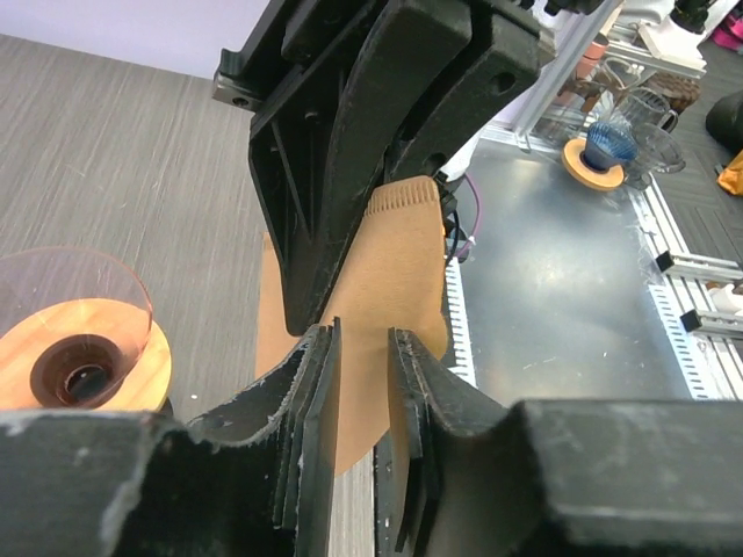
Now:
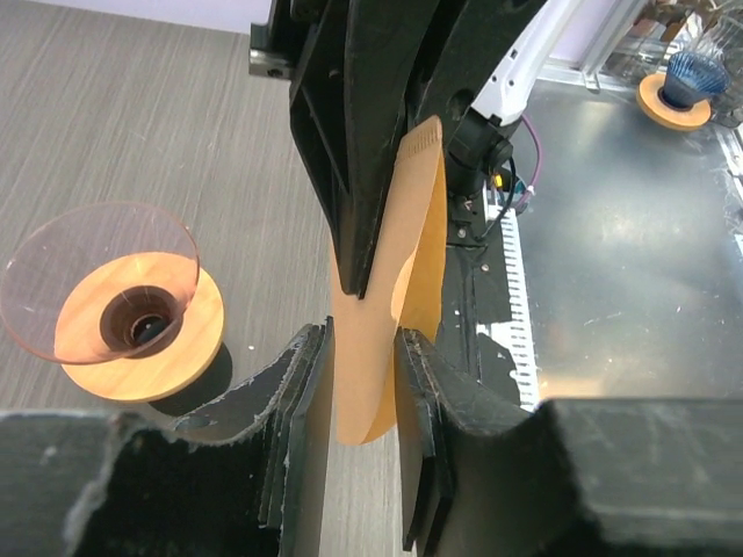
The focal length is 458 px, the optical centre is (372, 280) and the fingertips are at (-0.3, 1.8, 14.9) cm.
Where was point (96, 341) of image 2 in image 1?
[26, 397]
